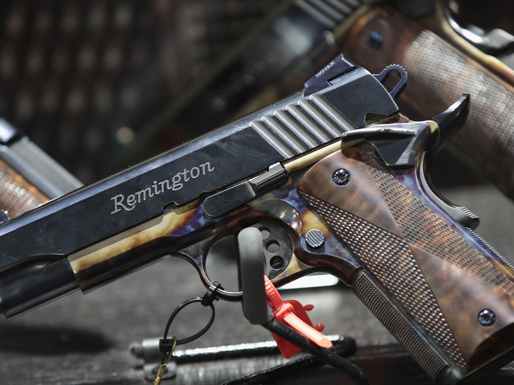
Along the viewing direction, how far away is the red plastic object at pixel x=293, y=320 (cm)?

27.3cm.

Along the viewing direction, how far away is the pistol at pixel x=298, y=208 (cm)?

28.6cm.

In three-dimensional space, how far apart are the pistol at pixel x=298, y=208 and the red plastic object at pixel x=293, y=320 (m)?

0.043m.

